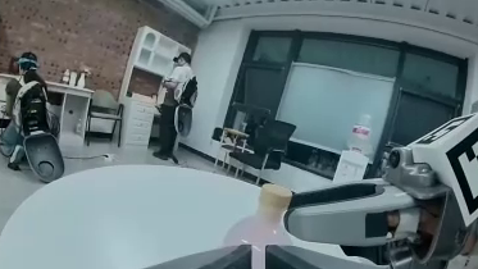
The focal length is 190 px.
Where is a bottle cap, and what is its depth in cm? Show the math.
Location: (276, 197)
Opposite edges: (260, 194), (290, 200)
Apparent size = √((290 − 260)² + (200 − 194)²) = 31 px
True size ≈ 2.6 cm
Distance from the camera = focal length × true size ÷ apparent size = 190 × 2.6 ÷ 31 = 15.9 cm
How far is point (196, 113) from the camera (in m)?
3.436
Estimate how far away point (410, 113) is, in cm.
210.8
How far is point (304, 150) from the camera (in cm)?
283.3
